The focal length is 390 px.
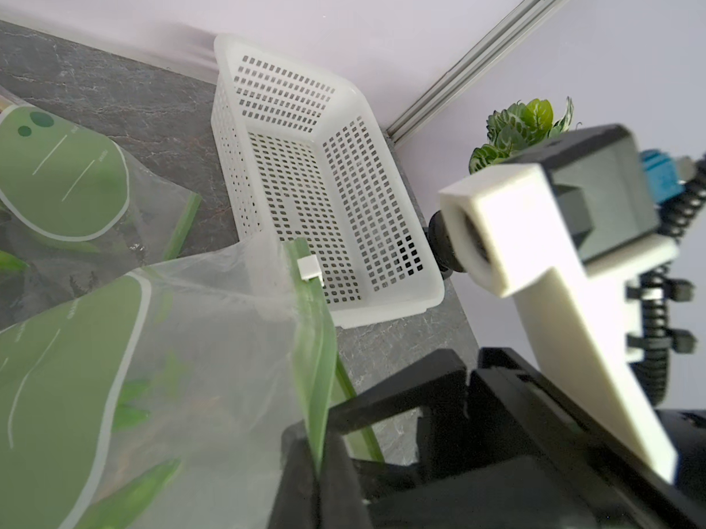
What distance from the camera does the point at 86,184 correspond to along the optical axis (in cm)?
28.6

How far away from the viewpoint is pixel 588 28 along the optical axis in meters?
0.674

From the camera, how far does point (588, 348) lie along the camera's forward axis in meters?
0.111

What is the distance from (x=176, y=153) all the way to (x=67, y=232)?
0.679 ft

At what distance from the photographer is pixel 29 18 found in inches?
15.31

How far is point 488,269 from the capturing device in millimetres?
104

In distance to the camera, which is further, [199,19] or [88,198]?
[199,19]

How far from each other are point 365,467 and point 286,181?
1.525 feet

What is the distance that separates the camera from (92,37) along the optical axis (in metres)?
0.437

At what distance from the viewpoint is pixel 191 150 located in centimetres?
46.4

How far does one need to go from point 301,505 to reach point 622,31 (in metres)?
0.813

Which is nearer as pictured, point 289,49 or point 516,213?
point 516,213

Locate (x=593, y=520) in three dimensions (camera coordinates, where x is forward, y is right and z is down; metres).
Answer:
(0.093, 0.050, 0.051)

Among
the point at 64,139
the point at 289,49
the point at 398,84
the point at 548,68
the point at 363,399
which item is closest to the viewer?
the point at 363,399

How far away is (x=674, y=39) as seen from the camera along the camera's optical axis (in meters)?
0.609

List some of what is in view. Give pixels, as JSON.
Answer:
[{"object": "white slider", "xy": [309, 265]}]

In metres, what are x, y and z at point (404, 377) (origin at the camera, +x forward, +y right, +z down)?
(0.152, 0.018, 0.039)

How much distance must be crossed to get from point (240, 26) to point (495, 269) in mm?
570
